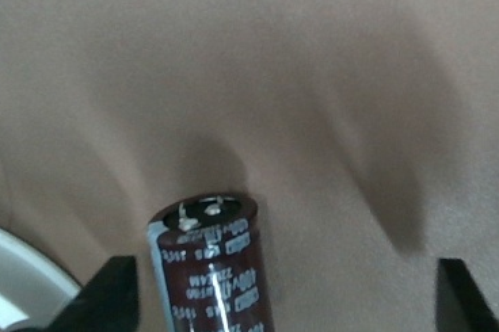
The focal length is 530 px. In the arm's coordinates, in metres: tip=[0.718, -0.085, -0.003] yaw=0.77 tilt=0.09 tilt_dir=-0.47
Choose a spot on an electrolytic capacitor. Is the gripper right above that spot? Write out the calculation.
Electrolytic capacitor: pixel (216, 289)
Going straight down, the gripper lands at: (287, 286)
Offset right in the image ≈ -0.017 m
Offset up in the image ≈ 0.015 m
Image right, in the arm's axes = (cos(yaw), sin(yaw)) = (cos(0.77), sin(0.77)) = (0.718, 0.696)
Image up, in the arm's axes = (-sin(yaw), cos(yaw)) = (-0.696, 0.718)
Move = offset right * image right + offset up * image up = -0.017 * (0.718, 0.696) + 0.015 * (-0.696, 0.718) = (-0.023, -0.001) m
New position = tip + move = (0.718, -0.085) + (-0.023, -0.001) = (0.695, -0.086) m
Length of the move = sqrt((-0.023)^2 + (-0.001)^2) = 0.023 m
Lined up (within 0.02 m)? 0.023 >= 0.02, so no
